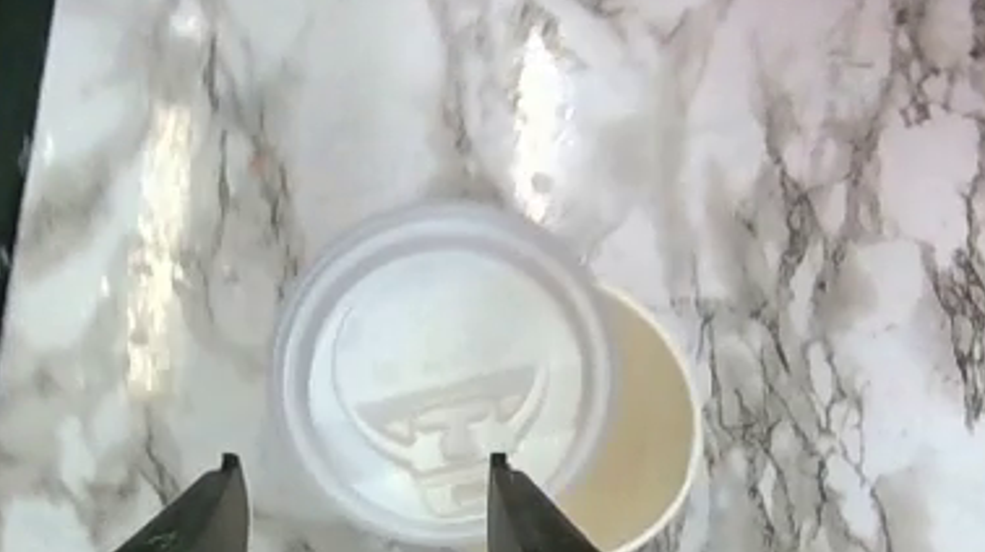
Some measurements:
The left/right displacement of the round white plastic sip lid relative to the tool tip is 0.017 m right.
Moving straight along its axis, the tool tip reaches the level of the round white plastic sip lid after 0.105 m.
